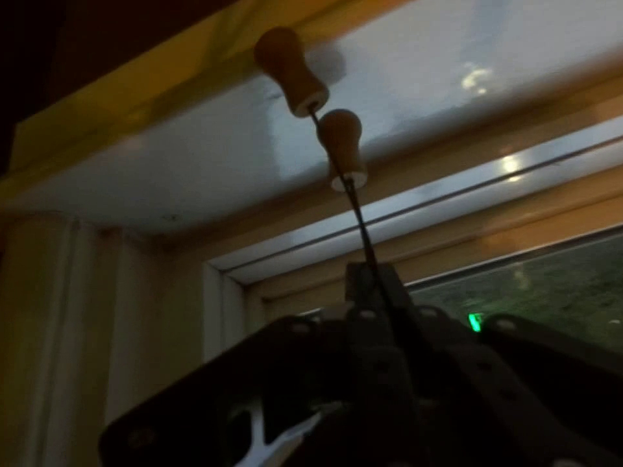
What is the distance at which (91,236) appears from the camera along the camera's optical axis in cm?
27.8

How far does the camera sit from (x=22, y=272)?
0.831ft

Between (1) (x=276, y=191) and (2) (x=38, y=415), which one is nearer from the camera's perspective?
(2) (x=38, y=415)

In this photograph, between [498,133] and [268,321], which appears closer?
[498,133]

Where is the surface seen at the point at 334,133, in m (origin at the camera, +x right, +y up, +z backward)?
(0.008, 0.036, -0.172)

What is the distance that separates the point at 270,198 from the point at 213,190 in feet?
0.12

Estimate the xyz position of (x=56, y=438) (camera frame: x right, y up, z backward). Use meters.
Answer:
(-0.120, -0.096, -0.217)

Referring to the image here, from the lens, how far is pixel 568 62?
22.6 cm

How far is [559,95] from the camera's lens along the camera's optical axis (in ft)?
0.81

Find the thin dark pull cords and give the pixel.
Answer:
(360, 217)

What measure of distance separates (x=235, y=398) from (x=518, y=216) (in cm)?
24.1

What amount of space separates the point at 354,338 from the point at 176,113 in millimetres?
141

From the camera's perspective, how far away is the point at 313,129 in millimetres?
233

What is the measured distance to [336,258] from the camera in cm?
32.5

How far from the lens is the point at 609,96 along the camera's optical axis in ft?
0.79

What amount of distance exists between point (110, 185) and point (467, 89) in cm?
18.7

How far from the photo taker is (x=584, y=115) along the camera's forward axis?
0.24 meters
